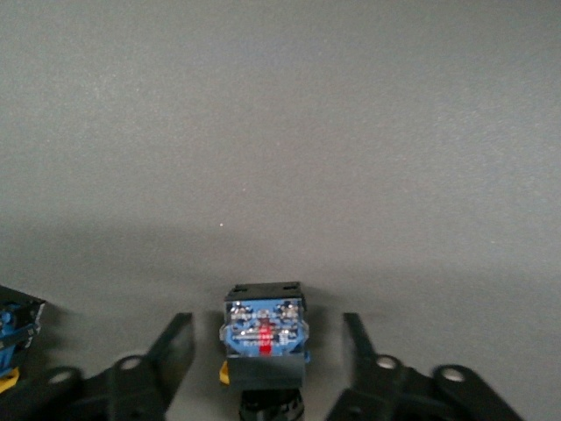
(1) Let me know the depth of the point at (365, 22). (Unit: inches)
Solution: 6.3 in
(2) Let me know the depth of the dark-bodied button at (264, 338). (Unit: inches)
Solution: 5.6 in
(3) Let me know the depth of the point at (372, 194). (Unit: inches)
Solution: 6.5 in
(4) Let me know the depth of the point at (208, 73). (Unit: inches)
Solution: 6.4 in
(5) Let me know the depth of the point at (176, 40). (Unit: inches)
Solution: 6.4 in
